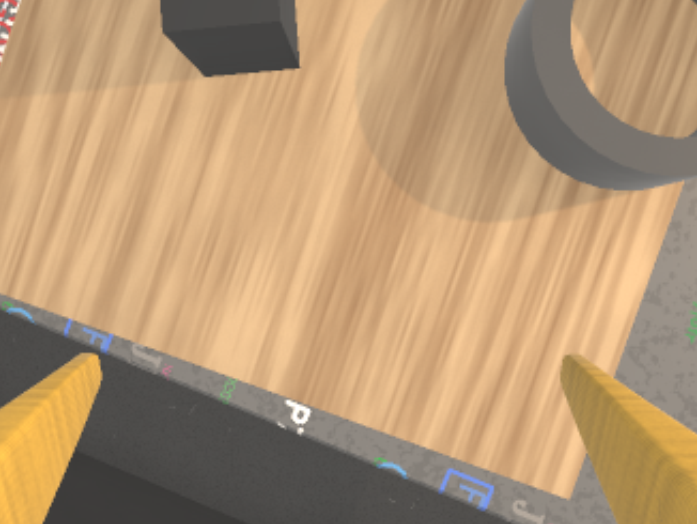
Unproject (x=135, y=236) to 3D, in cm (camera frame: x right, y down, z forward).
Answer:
(-9.4, -1.1, 28.1)

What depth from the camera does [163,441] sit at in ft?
3.069

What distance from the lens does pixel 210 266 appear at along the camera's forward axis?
28.0cm

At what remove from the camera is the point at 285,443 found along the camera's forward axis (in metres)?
0.928

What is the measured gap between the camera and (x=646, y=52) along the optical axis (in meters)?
0.271

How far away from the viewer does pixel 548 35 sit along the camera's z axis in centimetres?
22.5

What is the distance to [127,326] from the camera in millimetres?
281

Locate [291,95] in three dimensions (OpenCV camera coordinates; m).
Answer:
(-0.025, -0.072, 0.277)

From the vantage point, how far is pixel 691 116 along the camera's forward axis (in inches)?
10.65

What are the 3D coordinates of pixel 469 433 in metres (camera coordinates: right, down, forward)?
(0.051, 0.073, 0.275)

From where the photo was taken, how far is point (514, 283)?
10.79 inches

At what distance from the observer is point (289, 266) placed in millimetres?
278
